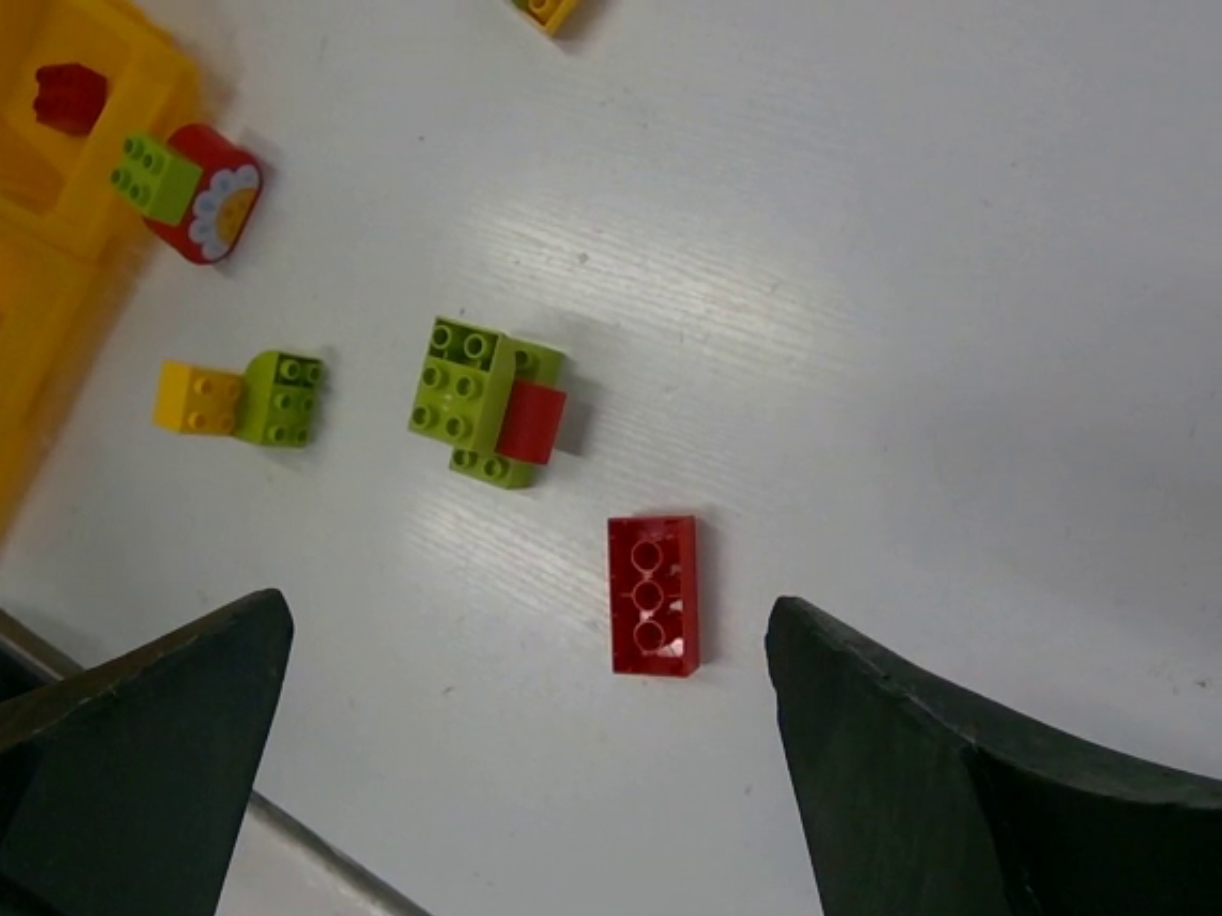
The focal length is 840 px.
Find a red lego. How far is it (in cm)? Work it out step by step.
Position in the image: (653, 593)
Endpoints: (653, 516), (653, 675)
Apparent span = 675 - 516 = 159 px
Actual span ≈ 6.4 cm
Distance from the camera = focal length * actual span / apparent span = 840 * 6.4 / 159 = 33.8 cm
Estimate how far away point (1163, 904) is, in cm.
5.3
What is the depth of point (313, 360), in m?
0.420
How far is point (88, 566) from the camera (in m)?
0.509
